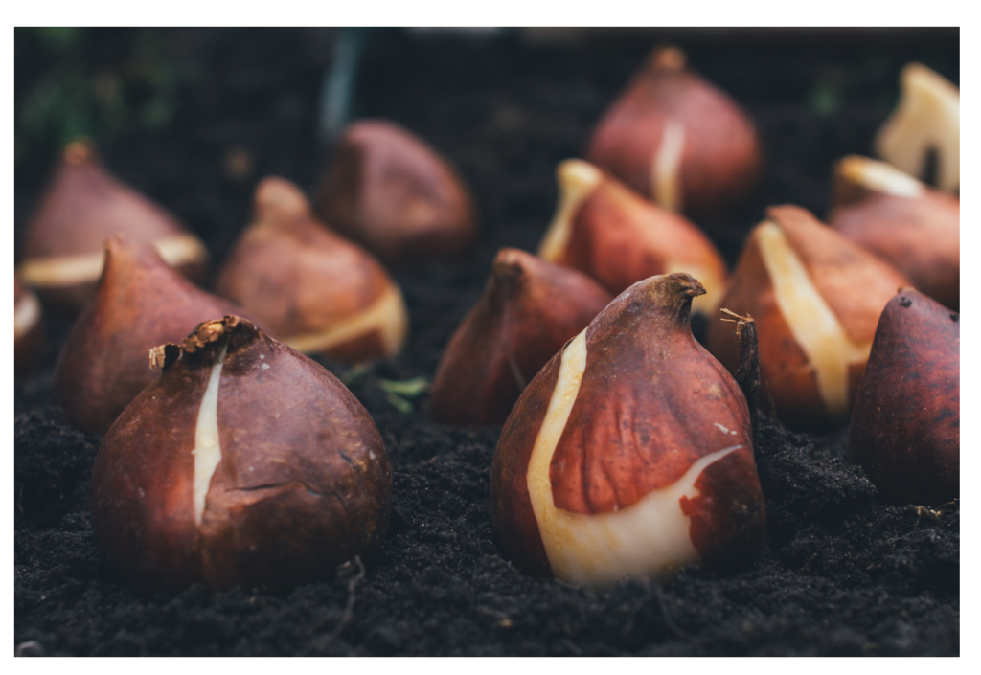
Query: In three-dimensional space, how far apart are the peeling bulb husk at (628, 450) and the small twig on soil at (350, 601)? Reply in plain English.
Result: Somewhere around 45 millimeters.
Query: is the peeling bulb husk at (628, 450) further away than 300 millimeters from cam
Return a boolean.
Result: False
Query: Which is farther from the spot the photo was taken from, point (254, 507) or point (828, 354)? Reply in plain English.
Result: Point (828, 354) sits farther back.
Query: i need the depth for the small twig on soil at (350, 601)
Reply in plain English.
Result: About 193 millimeters from the camera.
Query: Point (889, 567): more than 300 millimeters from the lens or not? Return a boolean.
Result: False
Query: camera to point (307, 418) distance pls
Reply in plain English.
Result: Approximately 200 millimeters.
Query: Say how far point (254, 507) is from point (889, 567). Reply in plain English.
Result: Around 92 millimeters, point to point.
